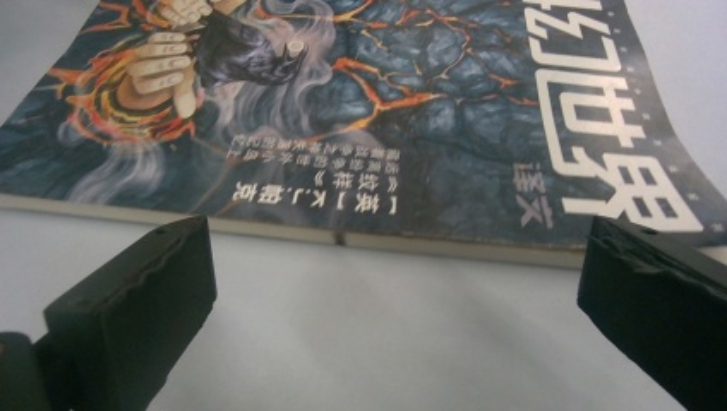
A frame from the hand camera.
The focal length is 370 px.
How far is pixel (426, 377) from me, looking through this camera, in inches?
4.5 inches

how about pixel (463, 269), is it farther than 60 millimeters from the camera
yes

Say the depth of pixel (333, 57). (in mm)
167 millimeters

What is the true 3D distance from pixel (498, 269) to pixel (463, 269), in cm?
1.2 centimeters

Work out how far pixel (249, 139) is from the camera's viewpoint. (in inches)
5.6 inches

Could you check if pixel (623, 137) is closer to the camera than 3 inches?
no

